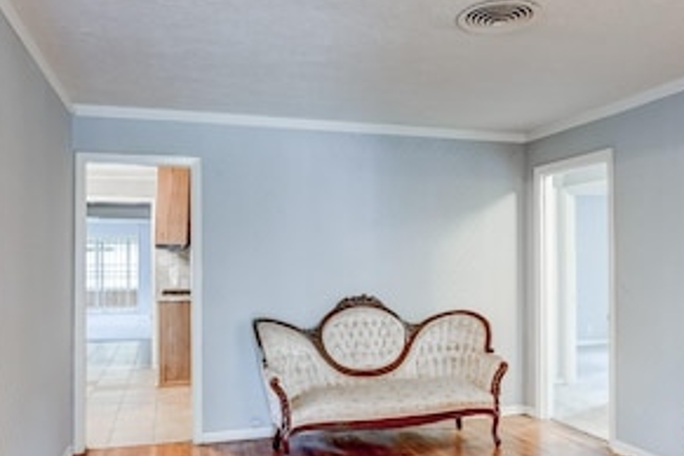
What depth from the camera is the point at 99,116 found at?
4549mm

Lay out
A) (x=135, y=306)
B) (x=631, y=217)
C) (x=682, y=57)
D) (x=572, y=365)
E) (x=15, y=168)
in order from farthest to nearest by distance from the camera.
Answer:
(x=135, y=306)
(x=572, y=365)
(x=631, y=217)
(x=682, y=57)
(x=15, y=168)

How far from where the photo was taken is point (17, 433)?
280 cm

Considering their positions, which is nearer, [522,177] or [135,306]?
[522,177]

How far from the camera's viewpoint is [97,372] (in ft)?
25.3

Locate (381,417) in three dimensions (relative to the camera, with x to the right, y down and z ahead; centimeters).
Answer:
(26, 122, 419)

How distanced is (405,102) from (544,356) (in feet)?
7.69

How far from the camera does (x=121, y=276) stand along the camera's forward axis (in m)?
15.3

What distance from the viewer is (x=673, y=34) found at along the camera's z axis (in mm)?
3054

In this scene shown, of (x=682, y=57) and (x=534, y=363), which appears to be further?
(x=534, y=363)

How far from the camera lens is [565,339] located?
5932 mm

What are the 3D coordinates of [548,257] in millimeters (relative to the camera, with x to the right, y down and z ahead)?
(1673, 241, 5245)

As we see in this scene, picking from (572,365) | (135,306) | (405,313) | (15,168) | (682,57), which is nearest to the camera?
(15,168)

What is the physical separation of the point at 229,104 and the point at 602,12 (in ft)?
8.17

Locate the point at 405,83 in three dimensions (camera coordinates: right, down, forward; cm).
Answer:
(38, -85, 390)

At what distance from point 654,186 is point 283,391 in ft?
8.78

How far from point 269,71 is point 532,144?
2626 mm

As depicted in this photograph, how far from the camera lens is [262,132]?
4.84 m

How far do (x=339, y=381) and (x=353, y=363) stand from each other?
0.65 feet

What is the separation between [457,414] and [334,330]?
1.06 meters

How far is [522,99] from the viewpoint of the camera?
14.1 feet

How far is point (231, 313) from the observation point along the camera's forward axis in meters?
4.74

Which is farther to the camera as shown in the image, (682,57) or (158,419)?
(158,419)
